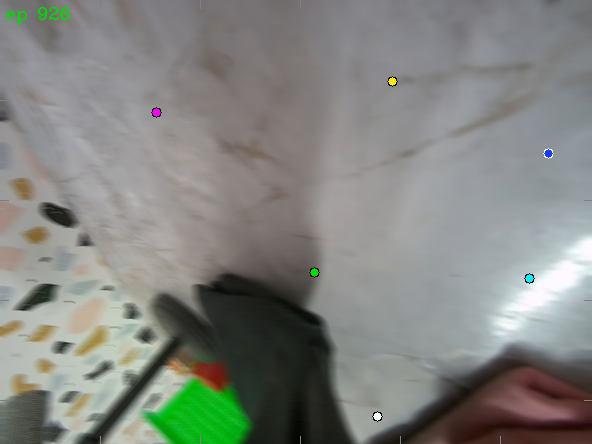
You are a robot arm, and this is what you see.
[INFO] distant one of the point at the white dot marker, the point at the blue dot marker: The point at the white dot marker
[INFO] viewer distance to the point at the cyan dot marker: 0.082 m
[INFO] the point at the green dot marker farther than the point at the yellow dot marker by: 0.067 m
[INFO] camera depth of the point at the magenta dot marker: 0.129 m
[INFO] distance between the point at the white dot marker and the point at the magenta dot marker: 0.256 m
